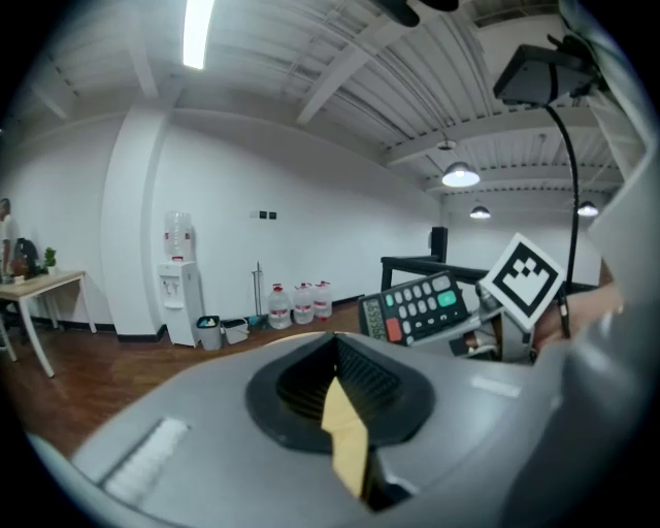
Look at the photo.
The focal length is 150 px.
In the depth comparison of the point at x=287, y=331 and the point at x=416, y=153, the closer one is the point at x=287, y=331.
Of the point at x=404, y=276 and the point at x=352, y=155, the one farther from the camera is the point at x=404, y=276.
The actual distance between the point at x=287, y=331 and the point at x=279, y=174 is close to 6.1 ft.
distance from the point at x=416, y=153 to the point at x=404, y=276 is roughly 7.4 ft
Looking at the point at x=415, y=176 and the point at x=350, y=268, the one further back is the point at x=415, y=176.
